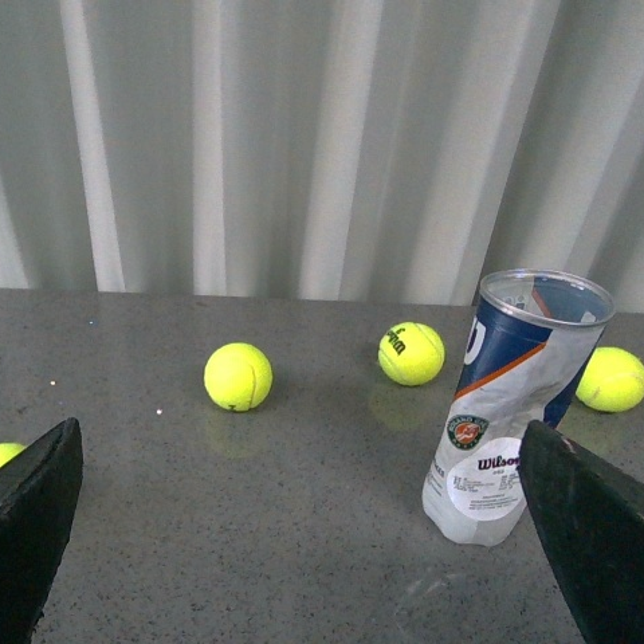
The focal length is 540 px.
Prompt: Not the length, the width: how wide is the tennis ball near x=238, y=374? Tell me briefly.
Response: A grasp on the tennis ball near x=238, y=374 requires a jaw opening of about 0.065 meters.

